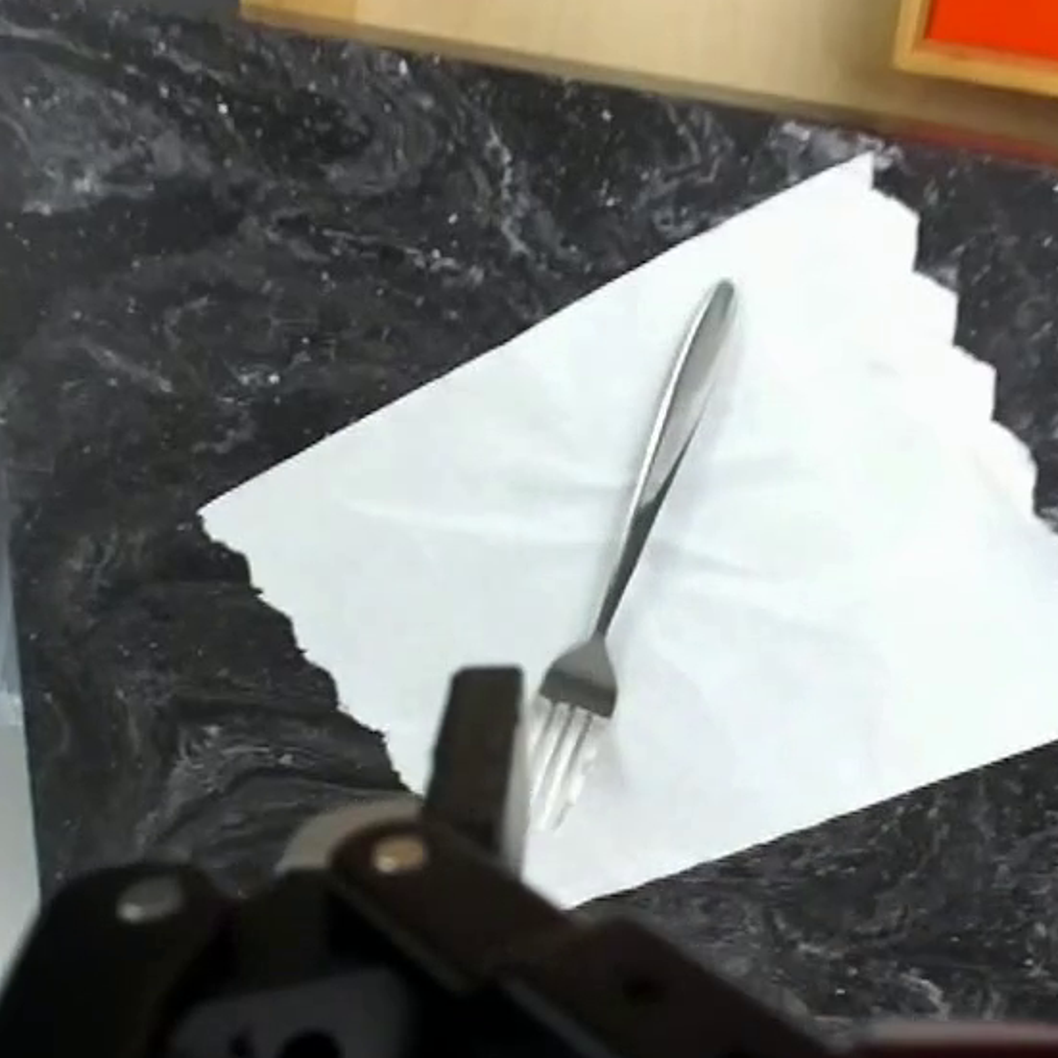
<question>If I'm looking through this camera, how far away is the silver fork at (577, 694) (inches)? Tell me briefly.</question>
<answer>Somewhere near 18.3 inches.</answer>
